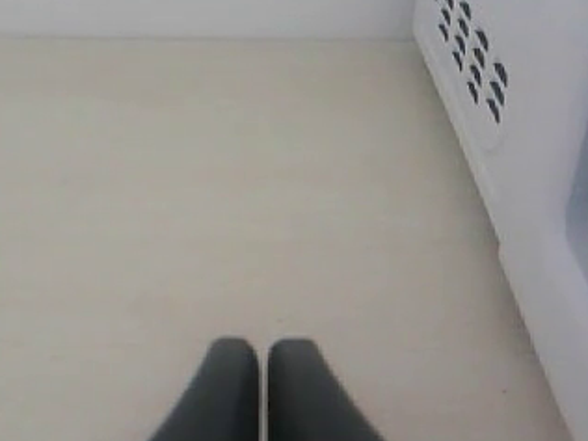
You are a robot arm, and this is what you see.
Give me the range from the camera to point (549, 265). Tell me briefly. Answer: In this image, the depth of point (549, 265) is roughly 38.3 cm.
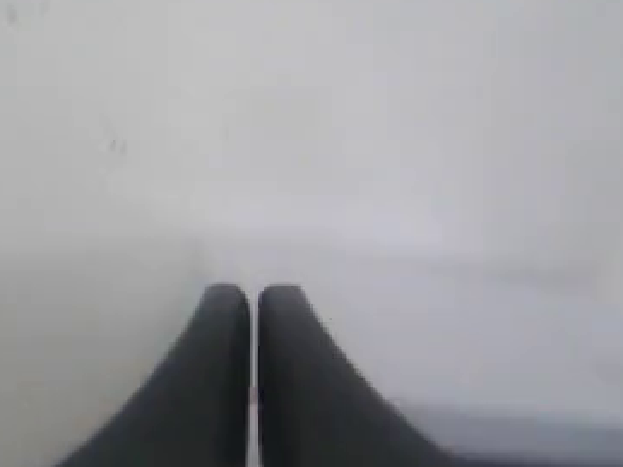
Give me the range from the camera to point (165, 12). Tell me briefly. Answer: In this image, the depth of point (165, 12) is roughly 70.7 cm.
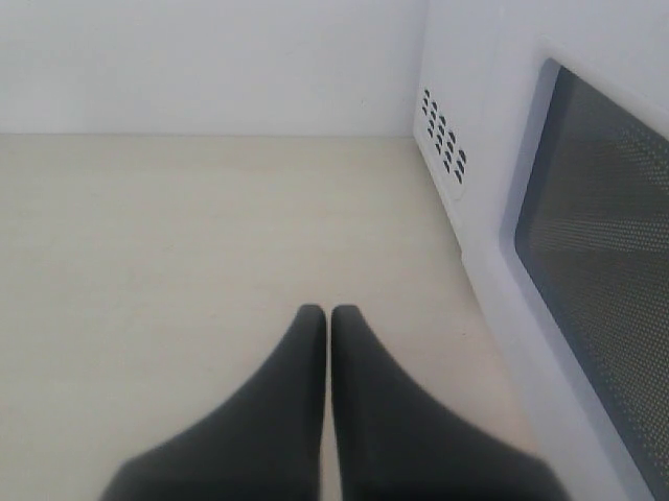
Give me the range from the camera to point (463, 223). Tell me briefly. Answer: In this image, the depth of point (463, 223) is roughly 44.0 cm.
